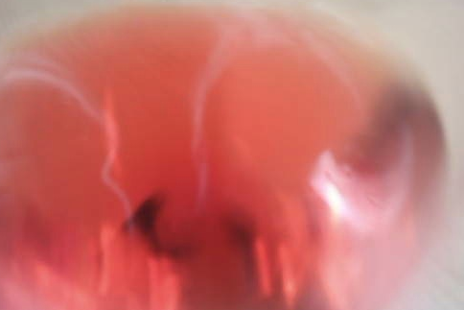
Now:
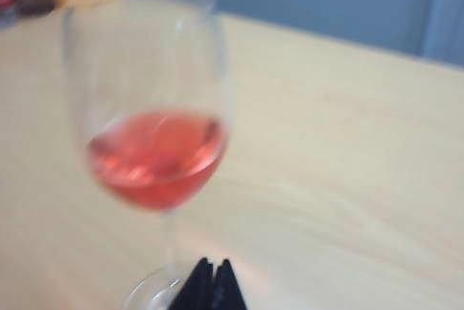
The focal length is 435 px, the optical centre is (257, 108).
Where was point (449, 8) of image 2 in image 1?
out of view
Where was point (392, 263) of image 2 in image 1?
out of view
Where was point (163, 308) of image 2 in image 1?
out of view
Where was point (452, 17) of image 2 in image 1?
out of view
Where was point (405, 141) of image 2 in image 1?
out of view
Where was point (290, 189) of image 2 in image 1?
out of view
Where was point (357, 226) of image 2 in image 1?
out of view
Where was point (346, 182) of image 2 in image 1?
out of view
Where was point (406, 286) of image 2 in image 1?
out of view
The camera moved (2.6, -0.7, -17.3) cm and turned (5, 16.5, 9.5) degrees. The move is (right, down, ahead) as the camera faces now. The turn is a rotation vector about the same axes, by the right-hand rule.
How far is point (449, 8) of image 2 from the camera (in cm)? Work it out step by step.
In image 1: out of view, so can't triangulate
Estimated depth ≈ 170.7 cm
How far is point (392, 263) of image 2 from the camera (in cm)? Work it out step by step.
In image 1: out of view, so can't triangulate
Estimated depth ≈ 32.1 cm
